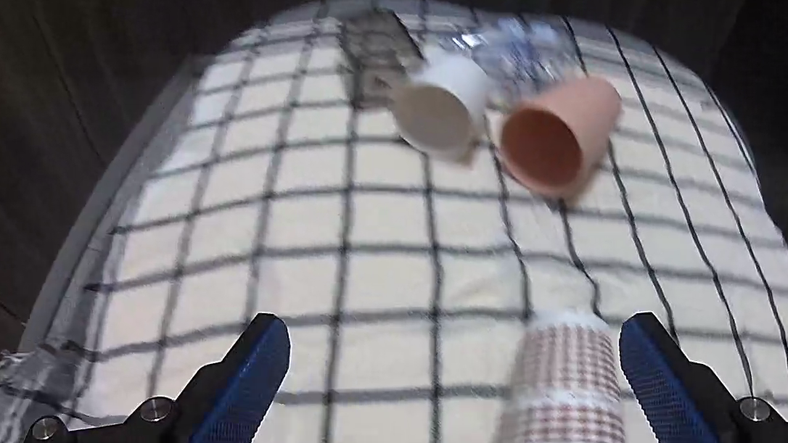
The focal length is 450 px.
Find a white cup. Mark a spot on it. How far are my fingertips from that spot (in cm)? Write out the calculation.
Where the fingertips would meet: pixel (453, 313), depth ≈ 13.1 cm
White cup: pixel (437, 108), depth ≈ 32.8 cm
Ahead = object depth − fingertip depth = 32.8 − 13.1 = 19.7 cm
Right of the fingertips ≈ -1.3 cm
Down from the fingertips ≈ -10.1 cm
Distance = √(ahead² + right² + down²) = √(19.7² + (-1.3)² + (-10.1)²) = 22.2 cm
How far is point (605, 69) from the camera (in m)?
0.478
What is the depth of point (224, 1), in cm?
93.5
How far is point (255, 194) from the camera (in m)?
0.312
